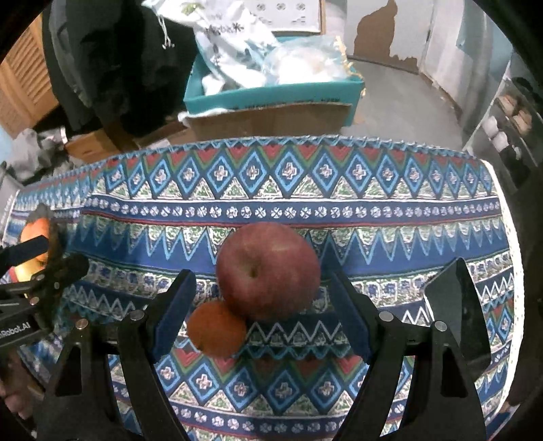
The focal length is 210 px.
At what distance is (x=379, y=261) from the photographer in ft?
0.567

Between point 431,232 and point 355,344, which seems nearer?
point 355,344

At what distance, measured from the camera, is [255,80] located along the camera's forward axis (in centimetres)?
35.7

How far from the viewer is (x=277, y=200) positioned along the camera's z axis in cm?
20.0

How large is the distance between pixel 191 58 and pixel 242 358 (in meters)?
0.587

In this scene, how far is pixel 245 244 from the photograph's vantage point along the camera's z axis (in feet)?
0.431

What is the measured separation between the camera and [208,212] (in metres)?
0.203

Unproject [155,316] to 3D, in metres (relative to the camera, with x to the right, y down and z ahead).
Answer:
(-0.044, 0.040, 0.071)

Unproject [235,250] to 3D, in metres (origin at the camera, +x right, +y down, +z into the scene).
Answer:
(-0.017, 0.020, 0.133)

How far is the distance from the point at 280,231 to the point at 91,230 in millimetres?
214

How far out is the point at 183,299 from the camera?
0.094 m

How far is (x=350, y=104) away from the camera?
13.62 inches

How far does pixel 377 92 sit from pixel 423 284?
113.0 cm

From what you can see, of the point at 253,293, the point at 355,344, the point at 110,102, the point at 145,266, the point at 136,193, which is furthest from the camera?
the point at 110,102

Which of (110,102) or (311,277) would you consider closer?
(311,277)

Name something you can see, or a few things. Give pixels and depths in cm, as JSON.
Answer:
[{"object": "red apple", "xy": [268, 271], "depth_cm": 12.2}, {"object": "small orange", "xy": [217, 329], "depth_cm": 12.7}]

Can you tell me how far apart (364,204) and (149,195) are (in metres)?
0.231

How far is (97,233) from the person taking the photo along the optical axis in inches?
7.21
